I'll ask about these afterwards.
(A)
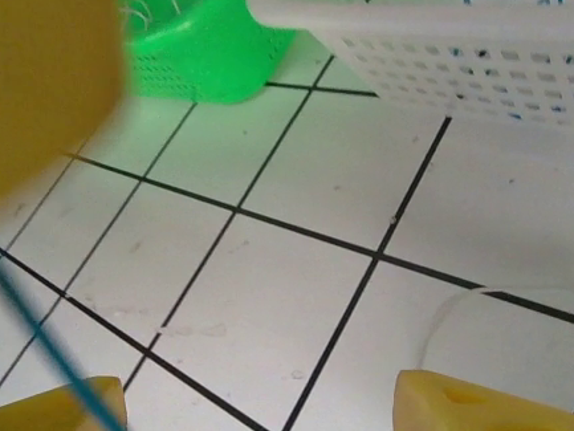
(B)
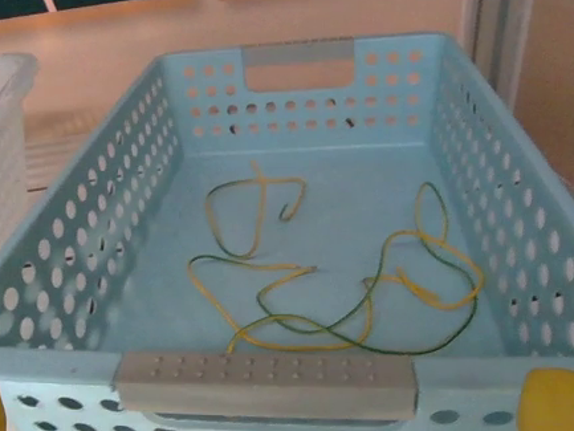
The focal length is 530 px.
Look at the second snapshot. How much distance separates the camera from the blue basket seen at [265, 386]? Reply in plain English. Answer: The blue basket seen at [265, 386] lies at roughly 13.4 centimeters from the camera.
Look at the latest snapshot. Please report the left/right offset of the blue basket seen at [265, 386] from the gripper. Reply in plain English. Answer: Relative to the jaws, the side-to-side position of the blue basket seen at [265, 386] is 0.3 centimeters to the right.
